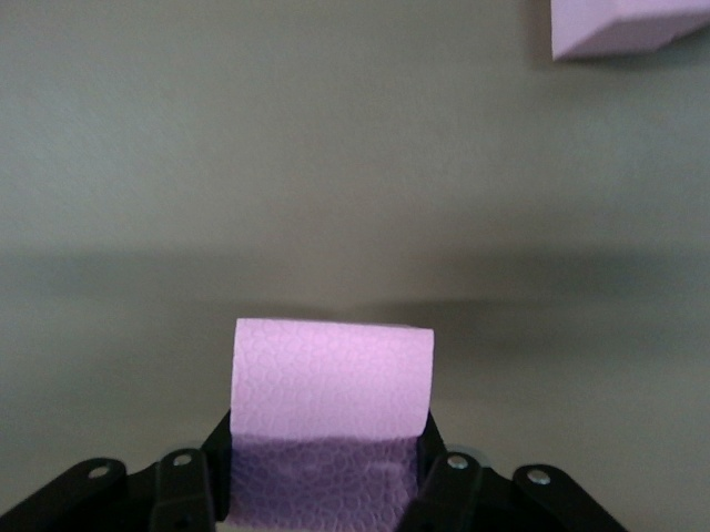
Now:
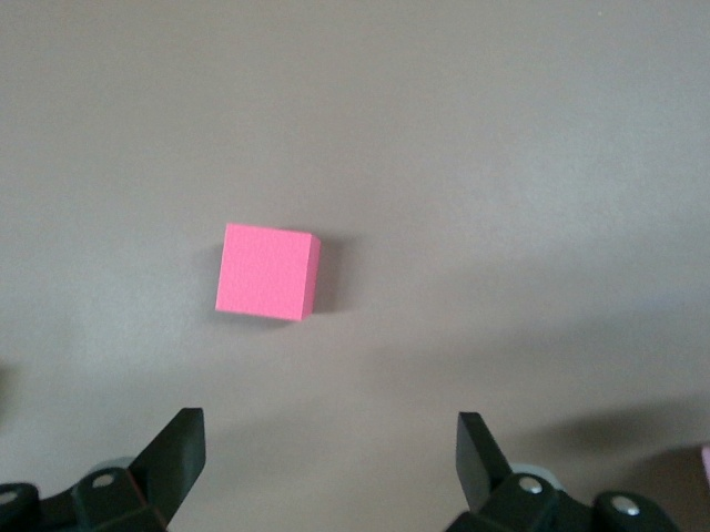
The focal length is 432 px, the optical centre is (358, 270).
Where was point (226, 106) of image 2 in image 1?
out of view
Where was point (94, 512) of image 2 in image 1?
on the gripper
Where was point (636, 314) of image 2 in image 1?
[384, 140]
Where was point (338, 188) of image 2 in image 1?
out of view
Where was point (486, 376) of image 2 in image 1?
[158, 167]
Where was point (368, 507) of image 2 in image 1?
out of view
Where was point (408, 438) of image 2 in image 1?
[35, 222]
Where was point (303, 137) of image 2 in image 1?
out of view
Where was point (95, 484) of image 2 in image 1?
on the gripper
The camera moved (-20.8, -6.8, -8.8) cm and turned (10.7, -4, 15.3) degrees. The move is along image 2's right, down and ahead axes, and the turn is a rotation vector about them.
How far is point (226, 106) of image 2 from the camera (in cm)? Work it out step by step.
Match in image 1: out of view, so can't triangulate
Estimated depth ≈ 35.9 cm
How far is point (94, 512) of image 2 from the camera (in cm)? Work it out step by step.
Match in image 1: it moves with the camera, so can't triangulate
Estimated depth ≈ 9.2 cm
